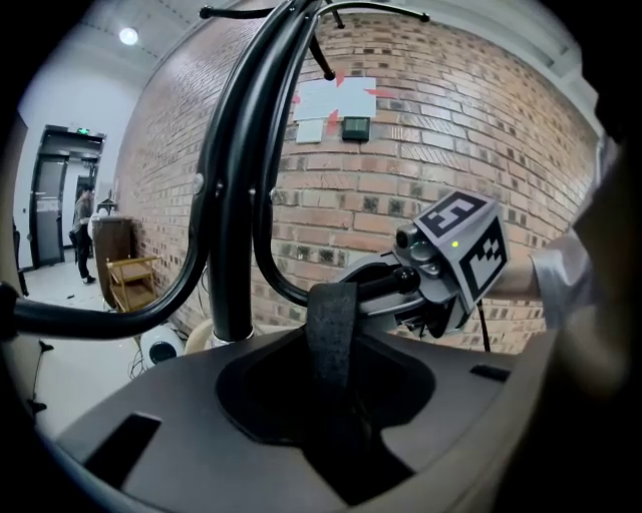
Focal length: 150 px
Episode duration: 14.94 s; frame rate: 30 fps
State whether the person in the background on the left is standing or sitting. The person is standing.
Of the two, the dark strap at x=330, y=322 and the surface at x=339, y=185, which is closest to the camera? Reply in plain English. Looks like the dark strap at x=330, y=322.
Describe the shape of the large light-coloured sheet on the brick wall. The sheet is rectangular.
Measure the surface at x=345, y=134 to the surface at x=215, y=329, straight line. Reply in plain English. 550 millimetres or so.
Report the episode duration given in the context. 14.94 s
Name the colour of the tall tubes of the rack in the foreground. The tubes are black.
